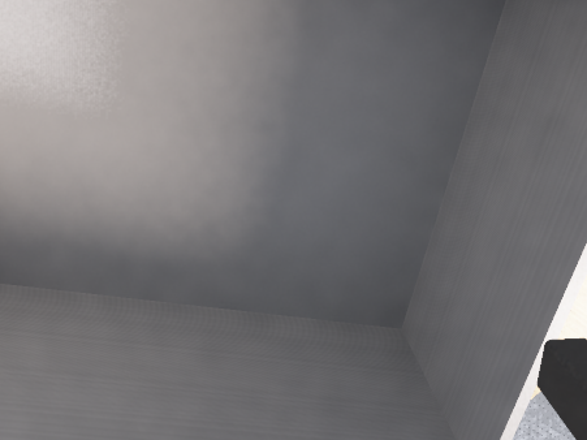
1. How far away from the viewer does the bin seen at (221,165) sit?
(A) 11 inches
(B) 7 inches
(B)
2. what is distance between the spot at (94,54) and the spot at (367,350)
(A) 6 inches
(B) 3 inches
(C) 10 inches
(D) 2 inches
(A)
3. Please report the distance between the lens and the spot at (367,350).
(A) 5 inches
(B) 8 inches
(B)
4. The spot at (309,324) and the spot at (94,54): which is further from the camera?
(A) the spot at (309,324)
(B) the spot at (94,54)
(A)
